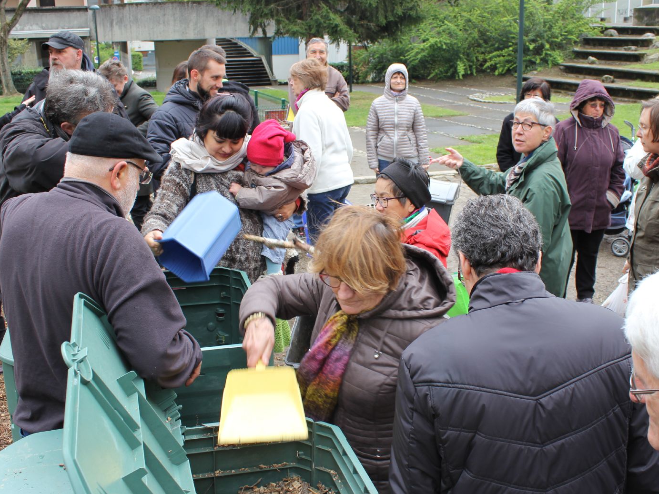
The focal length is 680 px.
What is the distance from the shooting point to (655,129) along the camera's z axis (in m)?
3.68

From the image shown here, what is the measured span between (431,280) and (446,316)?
0.26 metres

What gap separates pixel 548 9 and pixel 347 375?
87.9ft

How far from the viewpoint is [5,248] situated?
6.96 feet

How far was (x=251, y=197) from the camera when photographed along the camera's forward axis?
3.80 meters

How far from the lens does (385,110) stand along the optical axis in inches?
296

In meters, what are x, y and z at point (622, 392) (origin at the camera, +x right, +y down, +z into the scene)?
(0.84, 0.42, 1.92)

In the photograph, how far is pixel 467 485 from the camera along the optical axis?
1.87m

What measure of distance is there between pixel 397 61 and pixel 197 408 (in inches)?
1053

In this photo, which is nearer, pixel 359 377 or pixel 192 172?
pixel 359 377

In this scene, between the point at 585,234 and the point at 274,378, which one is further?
the point at 585,234

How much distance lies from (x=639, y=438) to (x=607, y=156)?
3.53m

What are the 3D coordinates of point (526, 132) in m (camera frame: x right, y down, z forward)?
(1.22, -0.71, 4.12)

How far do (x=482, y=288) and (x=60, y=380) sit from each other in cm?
131

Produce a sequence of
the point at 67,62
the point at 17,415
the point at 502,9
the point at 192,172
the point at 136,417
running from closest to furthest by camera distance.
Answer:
1. the point at 136,417
2. the point at 17,415
3. the point at 192,172
4. the point at 67,62
5. the point at 502,9

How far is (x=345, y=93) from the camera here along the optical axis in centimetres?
849

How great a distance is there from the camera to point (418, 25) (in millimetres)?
23662

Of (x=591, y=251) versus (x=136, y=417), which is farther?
(x=591, y=251)

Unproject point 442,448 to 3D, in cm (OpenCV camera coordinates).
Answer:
(31, 56, 186)

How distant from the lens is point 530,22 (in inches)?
996

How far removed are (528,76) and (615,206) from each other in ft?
66.6

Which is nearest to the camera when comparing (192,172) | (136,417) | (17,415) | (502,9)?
(136,417)

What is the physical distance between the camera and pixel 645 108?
390 centimetres
